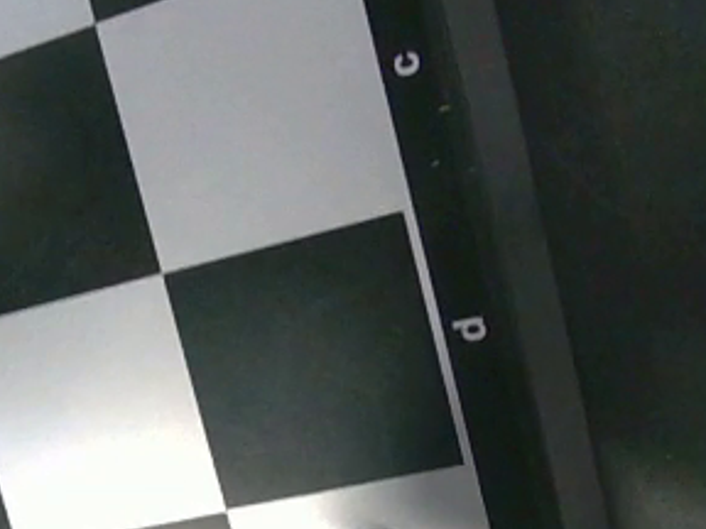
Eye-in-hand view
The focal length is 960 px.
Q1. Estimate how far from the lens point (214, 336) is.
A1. Its depth is about 4.7 in.

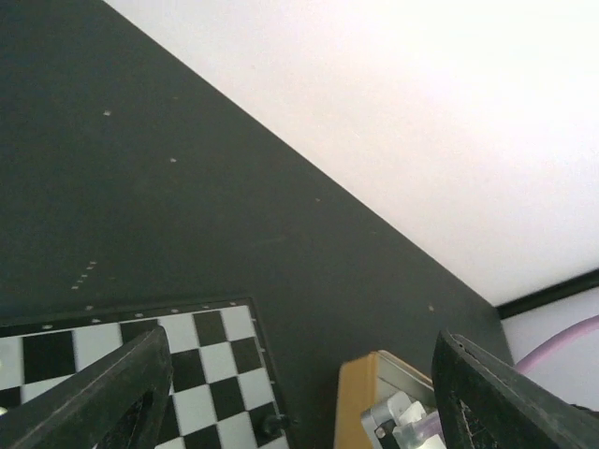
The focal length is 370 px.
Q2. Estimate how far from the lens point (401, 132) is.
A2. Its depth is about 24.7 in.

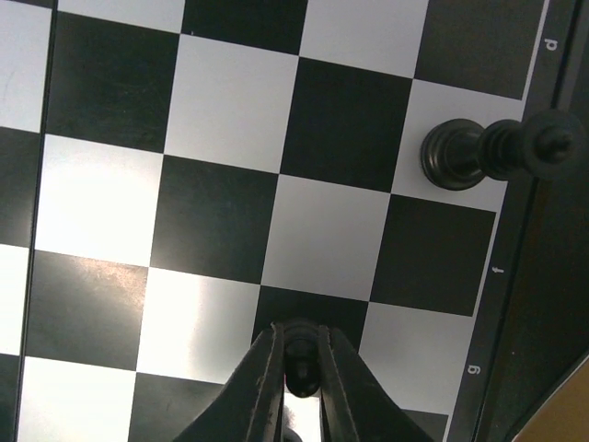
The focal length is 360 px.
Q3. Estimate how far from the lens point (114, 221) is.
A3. Its depth is about 3.9 in.

